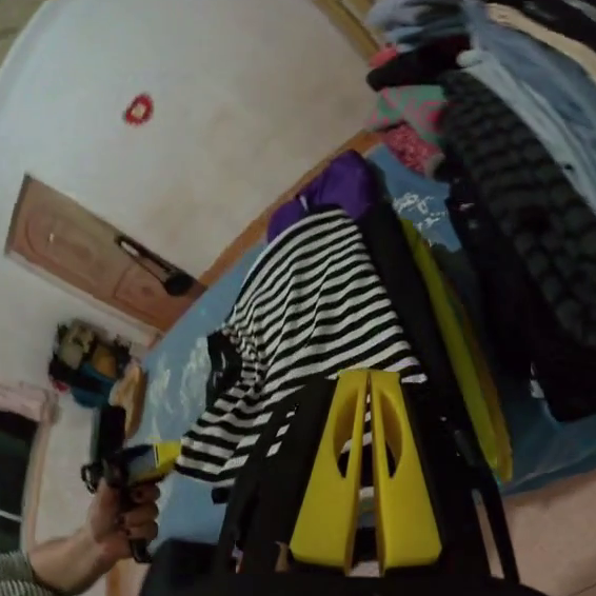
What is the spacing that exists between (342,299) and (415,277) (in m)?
0.094

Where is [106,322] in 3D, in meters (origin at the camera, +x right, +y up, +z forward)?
(-2.799, -0.185, 3.973)

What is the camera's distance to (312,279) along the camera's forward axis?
41.6cm

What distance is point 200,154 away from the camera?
2.879m

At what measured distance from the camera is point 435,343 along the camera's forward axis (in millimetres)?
276

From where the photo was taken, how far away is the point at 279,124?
2.800 m

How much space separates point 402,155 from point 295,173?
2589mm

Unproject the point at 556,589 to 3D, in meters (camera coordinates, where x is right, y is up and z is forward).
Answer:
(0.588, -0.646, 0.268)

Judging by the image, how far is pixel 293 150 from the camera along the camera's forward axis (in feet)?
9.792

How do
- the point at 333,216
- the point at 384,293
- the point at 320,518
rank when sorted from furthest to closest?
the point at 333,216
the point at 384,293
the point at 320,518

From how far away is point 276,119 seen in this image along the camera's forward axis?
2764 mm

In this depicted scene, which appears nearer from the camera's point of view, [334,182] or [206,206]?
[334,182]

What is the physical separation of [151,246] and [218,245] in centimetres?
82.3

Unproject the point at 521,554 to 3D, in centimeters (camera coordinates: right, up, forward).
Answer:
(55.5, -62.3, 40.3)

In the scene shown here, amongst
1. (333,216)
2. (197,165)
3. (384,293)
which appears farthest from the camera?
(197,165)

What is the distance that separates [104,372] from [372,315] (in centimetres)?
453.1

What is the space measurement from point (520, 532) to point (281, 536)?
2.871 ft

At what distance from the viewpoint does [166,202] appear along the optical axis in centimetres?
316.1

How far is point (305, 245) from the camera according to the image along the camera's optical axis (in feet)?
1.472

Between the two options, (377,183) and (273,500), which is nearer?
(273,500)

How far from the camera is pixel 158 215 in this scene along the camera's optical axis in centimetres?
323.1

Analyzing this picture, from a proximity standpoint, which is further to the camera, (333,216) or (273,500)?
(333,216)

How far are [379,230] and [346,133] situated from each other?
2.980 m
